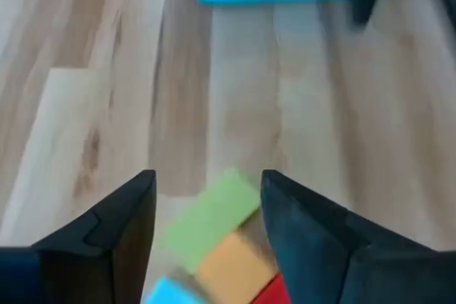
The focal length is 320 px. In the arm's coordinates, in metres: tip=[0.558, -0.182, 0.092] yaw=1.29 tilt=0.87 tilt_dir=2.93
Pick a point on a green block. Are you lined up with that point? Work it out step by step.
Green block: pixel (225, 204)
Spot straight below the gripper: (213, 233)
Error right in the image: about 0.008 m
Error up in the image: about 0.017 m
Image right, in the arm's axes = (cos(yaw), sin(yaw)) = (cos(1.29), sin(1.29)) = (0.277, 0.961)
Image up, in the arm's axes = (-sin(yaw), cos(yaw)) = (-0.961, 0.277)
Move = error right * image right + error up * image up = 0.008 * (0.277, 0.961) + 0.017 * (-0.961, 0.277) = (-0.014, 0.012) m
Goal = tip + move = (0.558, -0.182) + (-0.014, 0.012) = (0.544, -0.170) m
Distance to move = sqrt((-0.014)^2 + 0.012^2) = 0.018 m
Lined up (within 0.02 m)? 0.018 < 0.02, so yes
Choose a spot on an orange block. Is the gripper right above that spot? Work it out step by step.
Orange block: pixel (234, 275)
Spot straight below the gripper: (213, 233)
Error right in the image: about 0.010 m
Error up in the image: about -0.022 m
Image right, in the arm's axes = (cos(yaw), sin(yaw)) = (cos(1.29), sin(1.29)) = (0.277, 0.961)
Image up, in the arm's axes = (-sin(yaw), cos(yaw)) = (-0.961, 0.277)
Move = error right * image right + error up * image up = 0.010 * (0.277, 0.961) + (-0.022) * (-0.961, 0.277) = (0.024, 0.004) m
Goal = tip + move = (0.558, -0.182) + (0.024, 0.004) = (0.582, -0.178) m
Distance to move = sqrt(0.024^2 + 0.004^2) = 0.024 m
Lined up (within 0.02 m)? 0.024 >= 0.02, so no
